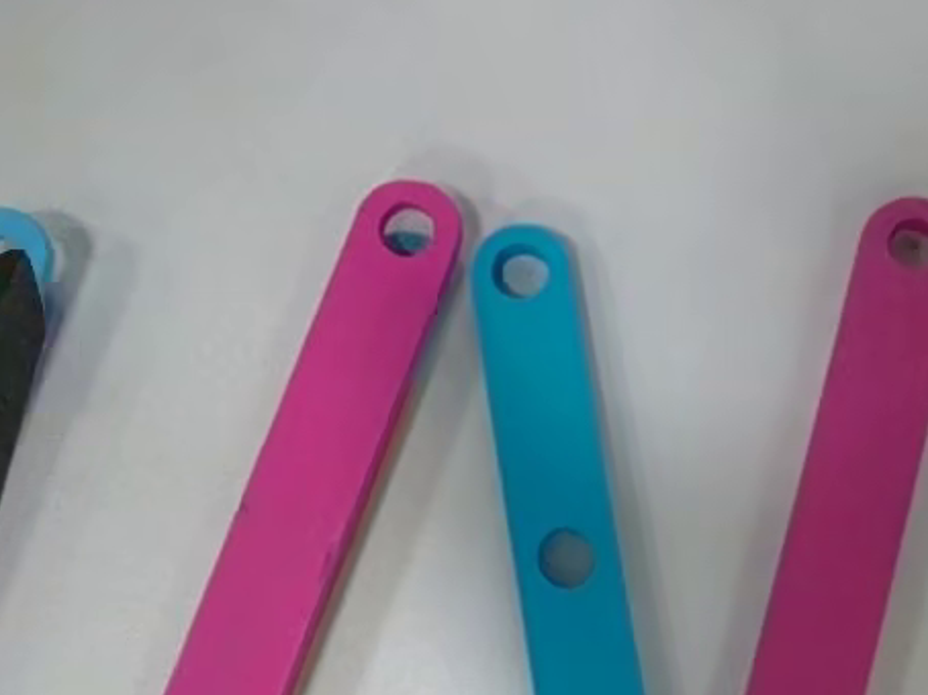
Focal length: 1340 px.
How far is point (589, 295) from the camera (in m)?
0.238
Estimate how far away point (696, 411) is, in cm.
22.9
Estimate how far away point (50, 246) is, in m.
0.245
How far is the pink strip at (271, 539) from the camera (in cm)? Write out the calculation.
True span ≈ 2.0 cm
Edges: (232, 524), (343, 567)
Span in pixels = √((343 - 232)² + (567 - 524)²) = 119 px
Distance from the camera = focal length · true span / span in pixels = 1340 · 2.0 / 119 = 22.5 cm
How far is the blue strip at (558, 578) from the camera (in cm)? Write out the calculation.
True span ≈ 1.7 cm
Edges: (517, 586), (622, 568)
Span in pixels = √((622 - 517)² + (586 - 568)²) = 107 px
Distance from the camera = focal length · true span / span in pixels = 1340 · 1.7 / 107 = 21.3 cm
